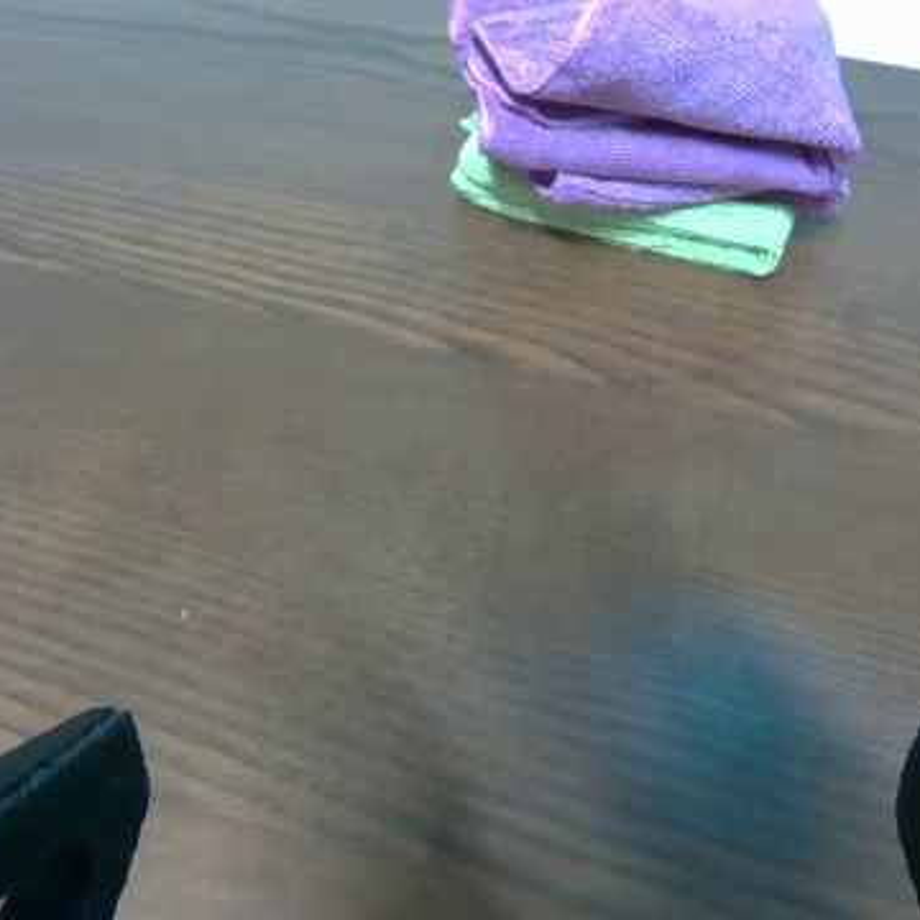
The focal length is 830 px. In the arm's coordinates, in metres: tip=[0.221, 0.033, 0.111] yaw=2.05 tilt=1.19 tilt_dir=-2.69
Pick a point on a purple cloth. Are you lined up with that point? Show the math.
Purple cloth: pixel (665, 103)
Spot straight below the gripper: below the picture
Gap right in the picture ≈ 0.060 m
Gap up in the picture ≈ 0.262 m
Picture right, in the arm's axes = (cos(yaw), sin(yaw)) = (cos(2.05), sin(2.05)) = (-0.461, 0.887)
Picture up, in the arm's axes = (-sin(yaw), cos(yaw)) = (-0.887, -0.461)
Move = gap right · picture right + gap up · picture up = 0.060 · (-0.461, 0.887) + 0.262 · (-0.887, -0.461) = (-0.260, -0.068) m
Target = tip + move = (0.221, 0.033) + (-0.260, -0.068) = (-0.039, -0.035) m
Distance to move = √((-0.260)² + (-0.068)²) = 0.269 m
Lined up (within 0.02 m)? 0.269 ≥ 0.02, so no
